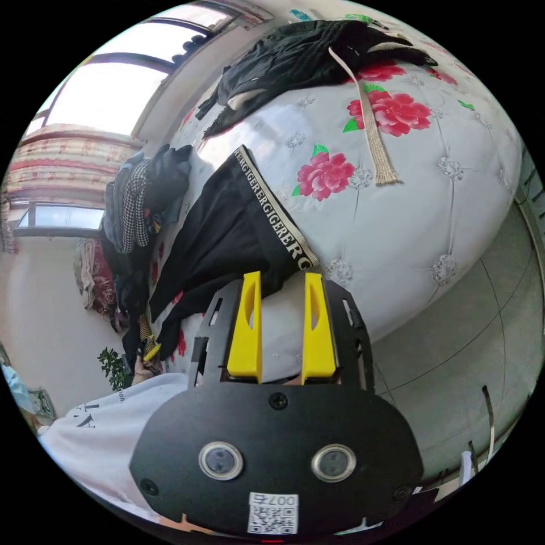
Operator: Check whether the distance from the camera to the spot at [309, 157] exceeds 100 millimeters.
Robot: yes
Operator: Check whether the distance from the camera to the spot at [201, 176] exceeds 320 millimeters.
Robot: yes
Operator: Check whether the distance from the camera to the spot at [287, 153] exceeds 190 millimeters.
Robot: yes
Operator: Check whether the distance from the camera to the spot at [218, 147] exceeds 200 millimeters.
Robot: yes
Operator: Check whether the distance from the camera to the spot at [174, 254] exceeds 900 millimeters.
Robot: no
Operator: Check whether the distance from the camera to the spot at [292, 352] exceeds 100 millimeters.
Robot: yes
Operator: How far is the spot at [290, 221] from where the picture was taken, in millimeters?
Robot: 229
